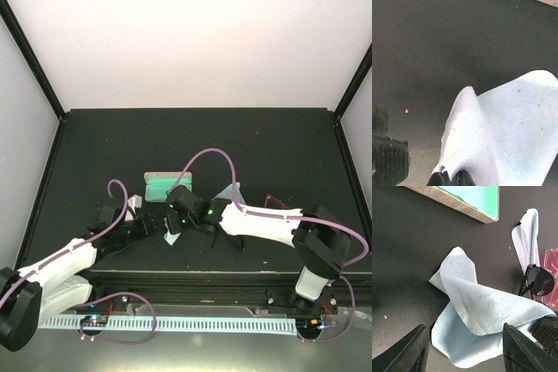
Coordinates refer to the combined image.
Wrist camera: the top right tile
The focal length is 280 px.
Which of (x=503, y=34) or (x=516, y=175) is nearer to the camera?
(x=516, y=175)

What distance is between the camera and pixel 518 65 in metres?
0.180

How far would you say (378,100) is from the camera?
203mm

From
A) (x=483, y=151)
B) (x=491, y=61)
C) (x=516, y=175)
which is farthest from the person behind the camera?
(x=491, y=61)

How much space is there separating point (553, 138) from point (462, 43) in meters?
0.085

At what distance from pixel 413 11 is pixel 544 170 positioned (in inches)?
5.56

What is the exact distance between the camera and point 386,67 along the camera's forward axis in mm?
205

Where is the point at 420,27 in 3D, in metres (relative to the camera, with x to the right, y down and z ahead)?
(-0.033, -0.048, 0.201)

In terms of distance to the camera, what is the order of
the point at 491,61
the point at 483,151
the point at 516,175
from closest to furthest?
1. the point at 483,151
2. the point at 516,175
3. the point at 491,61

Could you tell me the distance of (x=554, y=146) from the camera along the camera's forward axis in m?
0.166

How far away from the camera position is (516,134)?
0.170 meters

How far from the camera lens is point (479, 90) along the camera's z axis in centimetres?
18.5

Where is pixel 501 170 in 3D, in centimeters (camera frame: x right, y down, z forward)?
(2.1, 4.5, 16.4)

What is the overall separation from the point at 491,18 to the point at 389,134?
4.29 inches

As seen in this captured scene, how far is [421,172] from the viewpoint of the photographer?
0.188m

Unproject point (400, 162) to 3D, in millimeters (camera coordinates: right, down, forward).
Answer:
(-25, 27, 107)

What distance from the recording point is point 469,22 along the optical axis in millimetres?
192

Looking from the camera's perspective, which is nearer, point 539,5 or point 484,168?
point 484,168

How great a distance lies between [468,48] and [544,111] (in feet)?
0.212

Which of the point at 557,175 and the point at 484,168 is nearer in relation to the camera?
the point at 484,168

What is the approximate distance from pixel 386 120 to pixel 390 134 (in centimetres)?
4.7

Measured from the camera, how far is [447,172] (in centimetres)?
9.4
